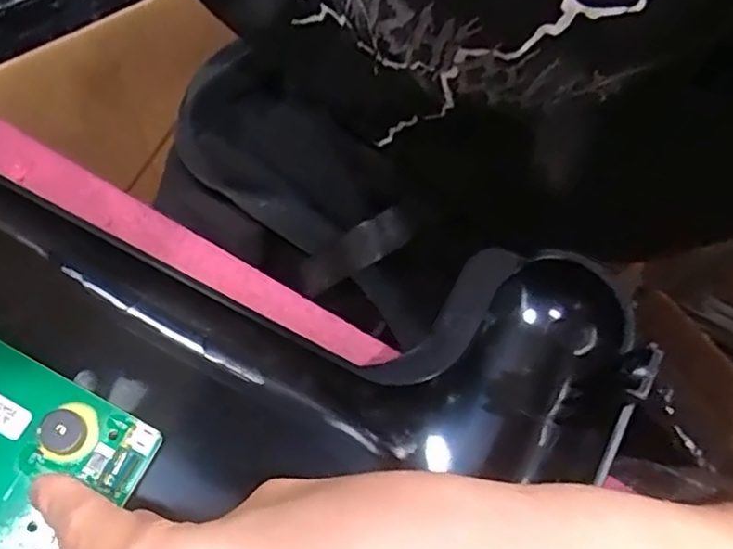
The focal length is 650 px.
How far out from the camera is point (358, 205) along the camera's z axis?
16.28 inches

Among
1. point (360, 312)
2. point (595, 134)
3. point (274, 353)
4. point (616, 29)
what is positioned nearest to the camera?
point (274, 353)

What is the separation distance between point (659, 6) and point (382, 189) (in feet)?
0.59

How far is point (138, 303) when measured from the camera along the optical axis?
0.723 feet

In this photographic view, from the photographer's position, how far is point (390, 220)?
39.8 centimetres

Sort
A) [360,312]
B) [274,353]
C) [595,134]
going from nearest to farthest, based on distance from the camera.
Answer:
[274,353] < [595,134] < [360,312]

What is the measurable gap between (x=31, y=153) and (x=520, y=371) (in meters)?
0.20

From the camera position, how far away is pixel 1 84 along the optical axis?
536 mm

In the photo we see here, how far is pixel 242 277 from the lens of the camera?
235 mm

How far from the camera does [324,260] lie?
401mm

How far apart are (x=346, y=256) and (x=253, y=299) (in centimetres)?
16.2

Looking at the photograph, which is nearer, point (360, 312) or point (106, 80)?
point (360, 312)

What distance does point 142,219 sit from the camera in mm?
238

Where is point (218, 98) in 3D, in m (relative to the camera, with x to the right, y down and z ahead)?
(-0.102, -0.119, 0.447)

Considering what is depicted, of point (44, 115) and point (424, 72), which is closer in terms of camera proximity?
point (424, 72)

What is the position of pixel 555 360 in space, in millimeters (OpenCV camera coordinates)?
(60, 29, 223)

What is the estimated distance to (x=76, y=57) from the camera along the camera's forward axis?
563mm

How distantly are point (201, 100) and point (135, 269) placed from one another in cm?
25.9

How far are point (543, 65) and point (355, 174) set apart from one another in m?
0.15

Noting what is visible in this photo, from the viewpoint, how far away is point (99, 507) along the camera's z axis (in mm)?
147

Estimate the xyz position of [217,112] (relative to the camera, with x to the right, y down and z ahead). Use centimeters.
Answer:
(-10.3, -11.0, 44.7)
